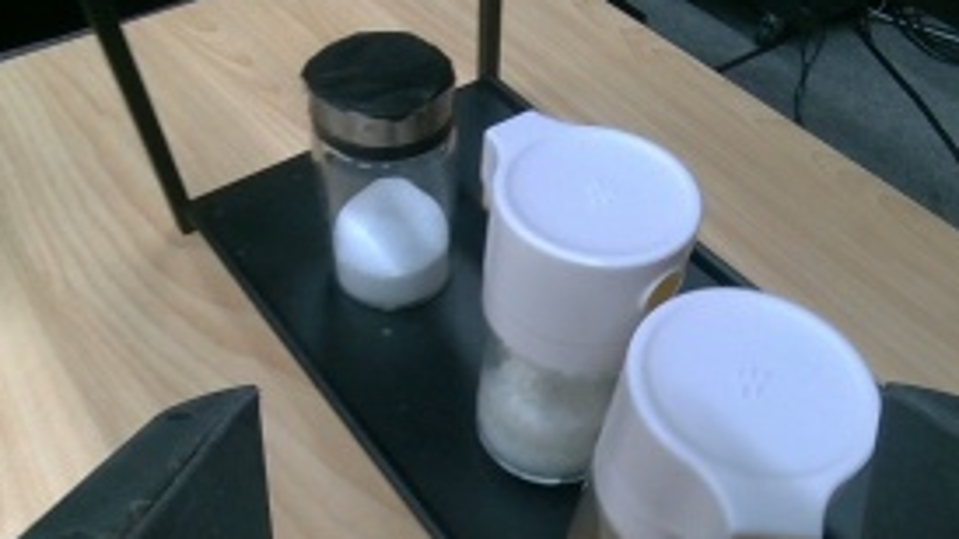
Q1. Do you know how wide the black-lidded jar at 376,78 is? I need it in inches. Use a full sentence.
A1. From the image, the width of the black-lidded jar at 376,78 is estimated at 2.1 in.

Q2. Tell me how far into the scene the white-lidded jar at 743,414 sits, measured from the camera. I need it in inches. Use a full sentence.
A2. Relative to the camera, the white-lidded jar at 743,414 sits at a depth of 6.8 in.

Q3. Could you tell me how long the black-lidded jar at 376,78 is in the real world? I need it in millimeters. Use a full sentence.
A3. Taking its longest dimension, the black-lidded jar at 376,78 measures about 114 mm.

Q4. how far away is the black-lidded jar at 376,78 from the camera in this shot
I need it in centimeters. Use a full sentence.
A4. Along the camera's viewing axis, the black-lidded jar at 376,78 is 28.0 cm out.

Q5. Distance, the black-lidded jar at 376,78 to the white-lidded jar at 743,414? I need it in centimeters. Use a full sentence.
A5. The distance from the black-lidded jar at 376,78 to the white-lidded jar at 743,414 is 18.8 cm.

